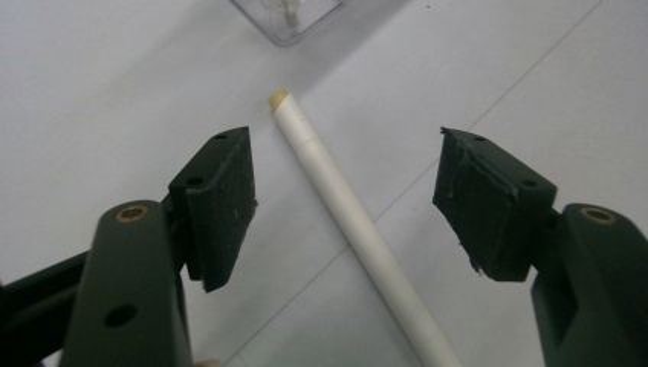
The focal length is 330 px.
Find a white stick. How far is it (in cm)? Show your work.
Location: (433, 347)
Edge pixels: (349, 240), (374, 224)
Size in pixels = √((374 - 349)² + (240 - 224)²) = 30 px
Physical size ≈ 1.2 cm
Distance = focal length · physical size / size in pixels = 330 · 1.2 / 30 = 13.2 cm
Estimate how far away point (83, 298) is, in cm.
5.4
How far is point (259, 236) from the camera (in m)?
0.14
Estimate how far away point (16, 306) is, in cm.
6.3
